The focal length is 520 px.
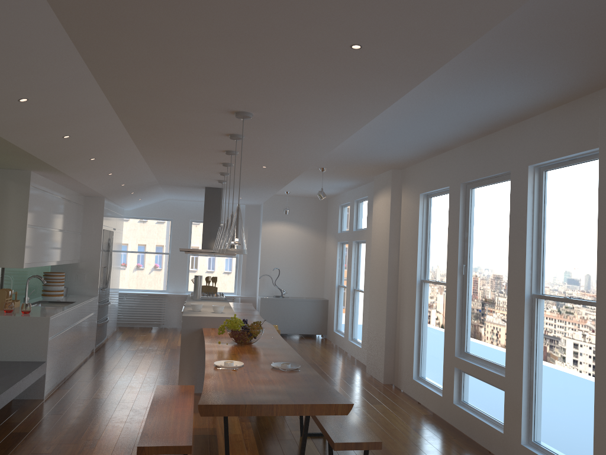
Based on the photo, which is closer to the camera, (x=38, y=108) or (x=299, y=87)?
(x=299, y=87)

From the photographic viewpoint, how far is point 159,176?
23.5 feet

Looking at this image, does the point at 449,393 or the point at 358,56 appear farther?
the point at 449,393

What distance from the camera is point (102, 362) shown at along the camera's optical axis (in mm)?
7003

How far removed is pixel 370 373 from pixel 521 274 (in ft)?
11.4

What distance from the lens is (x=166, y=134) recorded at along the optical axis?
4482mm

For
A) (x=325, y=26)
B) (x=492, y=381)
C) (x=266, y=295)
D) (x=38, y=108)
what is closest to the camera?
(x=325, y=26)

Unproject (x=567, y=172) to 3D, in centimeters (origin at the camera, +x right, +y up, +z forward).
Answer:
(192, 40, 382)

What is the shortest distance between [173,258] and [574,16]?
904 cm

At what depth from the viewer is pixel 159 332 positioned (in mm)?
9784

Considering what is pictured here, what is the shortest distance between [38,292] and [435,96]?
595 cm

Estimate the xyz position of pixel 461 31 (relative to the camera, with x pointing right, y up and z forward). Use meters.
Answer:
(0.67, 0.83, 2.21)

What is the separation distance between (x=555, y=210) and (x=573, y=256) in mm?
398

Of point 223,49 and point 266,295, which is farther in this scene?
point 266,295

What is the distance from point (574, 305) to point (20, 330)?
4.96 meters

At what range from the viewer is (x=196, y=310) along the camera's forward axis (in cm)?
620

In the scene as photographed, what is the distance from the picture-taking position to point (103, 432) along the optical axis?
172 inches

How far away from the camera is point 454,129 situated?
15.0 feet

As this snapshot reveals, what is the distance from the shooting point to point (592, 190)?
11.7 ft

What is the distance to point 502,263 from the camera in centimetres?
450

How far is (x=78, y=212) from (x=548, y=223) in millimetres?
6081

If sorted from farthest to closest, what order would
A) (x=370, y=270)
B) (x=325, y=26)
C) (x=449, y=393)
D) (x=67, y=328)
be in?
(x=370, y=270) > (x=67, y=328) > (x=449, y=393) > (x=325, y=26)

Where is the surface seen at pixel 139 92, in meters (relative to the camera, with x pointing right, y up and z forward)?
(-1.04, 0.85, 3.32)
